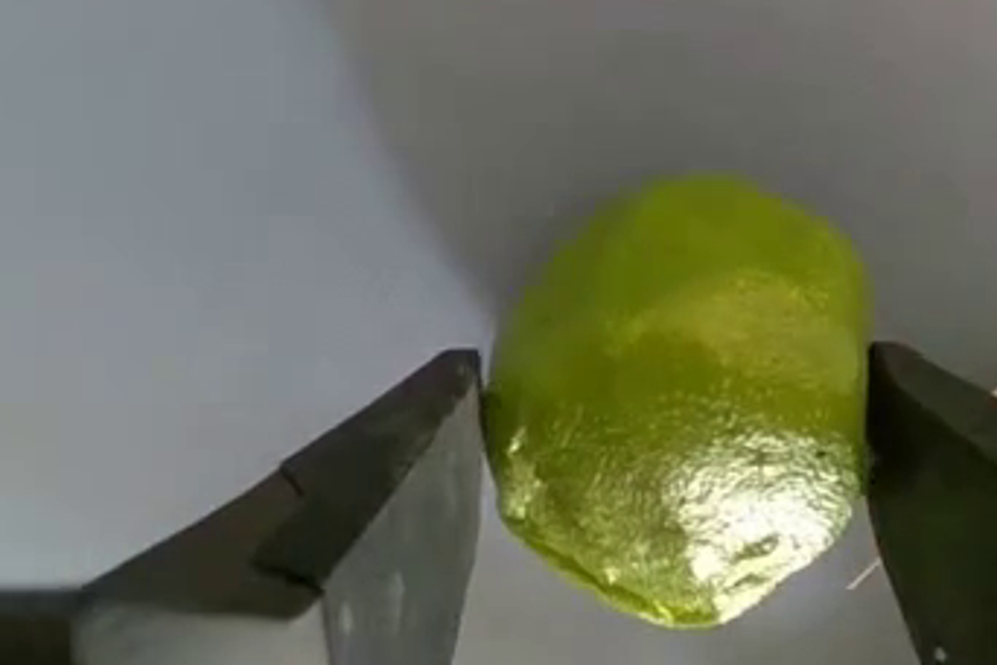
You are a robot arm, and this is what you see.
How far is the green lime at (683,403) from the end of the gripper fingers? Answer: 0.6 inches
